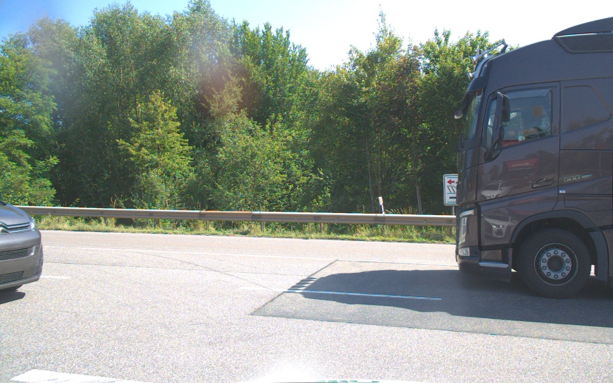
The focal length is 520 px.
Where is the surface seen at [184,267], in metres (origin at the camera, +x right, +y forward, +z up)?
(-2.46, 9.96, -1.45)

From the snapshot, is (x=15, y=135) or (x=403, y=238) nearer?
(x=403, y=238)

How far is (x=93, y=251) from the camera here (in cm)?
1237

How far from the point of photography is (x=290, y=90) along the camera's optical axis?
36183mm

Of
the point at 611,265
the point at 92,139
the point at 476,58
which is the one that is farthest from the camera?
the point at 92,139

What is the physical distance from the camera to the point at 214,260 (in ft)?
36.1

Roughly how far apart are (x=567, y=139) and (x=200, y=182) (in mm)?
20112

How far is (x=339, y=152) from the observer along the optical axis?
20.4 metres

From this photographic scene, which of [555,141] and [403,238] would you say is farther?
[403,238]

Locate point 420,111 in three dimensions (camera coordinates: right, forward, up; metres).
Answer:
(4.24, 20.07, 2.87)

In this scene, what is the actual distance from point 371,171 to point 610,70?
45.7 feet

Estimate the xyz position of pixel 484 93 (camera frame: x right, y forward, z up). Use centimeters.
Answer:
(264, 788, 137)

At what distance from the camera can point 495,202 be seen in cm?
762

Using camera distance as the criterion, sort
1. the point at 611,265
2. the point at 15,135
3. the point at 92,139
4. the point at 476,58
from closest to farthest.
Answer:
the point at 611,265 < the point at 476,58 < the point at 15,135 < the point at 92,139

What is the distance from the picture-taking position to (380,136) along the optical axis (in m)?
22.5

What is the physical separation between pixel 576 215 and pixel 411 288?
2.57m

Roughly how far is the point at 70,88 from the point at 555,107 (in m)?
33.9

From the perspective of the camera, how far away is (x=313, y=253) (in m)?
12.1

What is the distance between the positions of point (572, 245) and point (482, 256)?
124 cm

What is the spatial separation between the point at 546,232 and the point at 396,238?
763cm

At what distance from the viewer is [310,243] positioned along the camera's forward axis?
14.2 m

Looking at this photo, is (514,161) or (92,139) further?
(92,139)

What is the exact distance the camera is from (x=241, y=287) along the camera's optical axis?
314 inches
